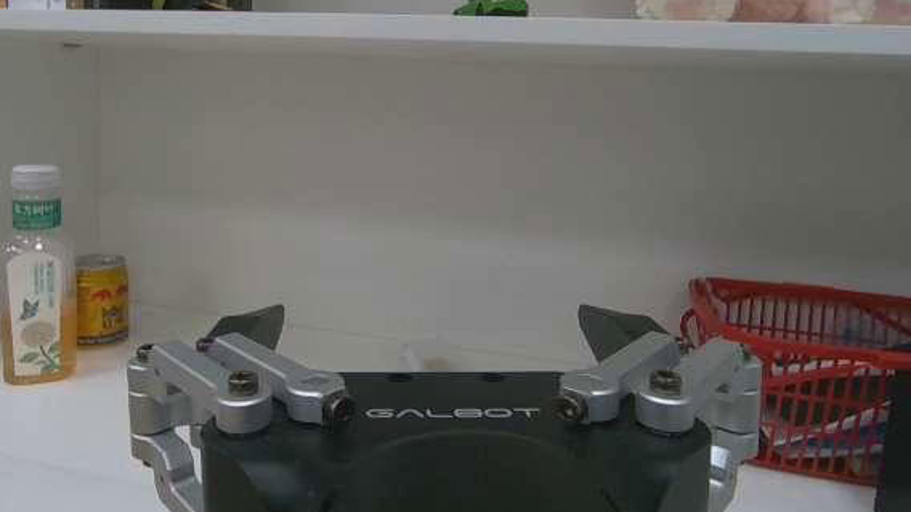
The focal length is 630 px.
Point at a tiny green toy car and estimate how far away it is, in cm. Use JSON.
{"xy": [491, 5], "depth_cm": 46.8}
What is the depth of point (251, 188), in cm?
77.0
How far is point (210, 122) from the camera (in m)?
0.772
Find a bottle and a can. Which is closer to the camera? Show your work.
Bottle: pixel (39, 276), depth ~ 57.9 cm
Can: pixel (101, 296), depth ~ 66.5 cm
Comparison: 57.9 < 66.5
Closer: bottle
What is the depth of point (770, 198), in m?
0.634
